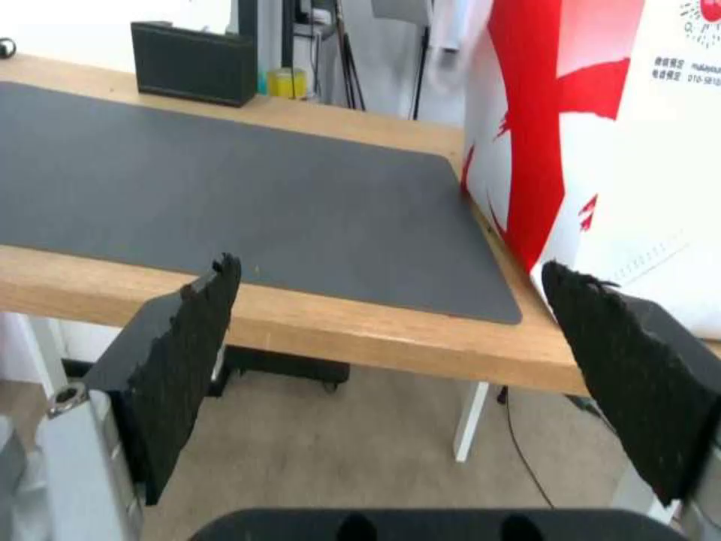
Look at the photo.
Could you check if point (394, 340) is closer to the camera than 170 millimetres? Return a boolean.
false

Which sits in front relative to the camera, point (360, 375) or point (336, 165)?
Should be point (336, 165).

When you look at this picture and think about how far things are from the camera, which would you say is nearer, point (514, 72) or point (184, 388)?
Pretty sure it's point (184, 388).

distance from point (682, 48) to point (404, 47)? Measure in mm.
~2992 millimetres

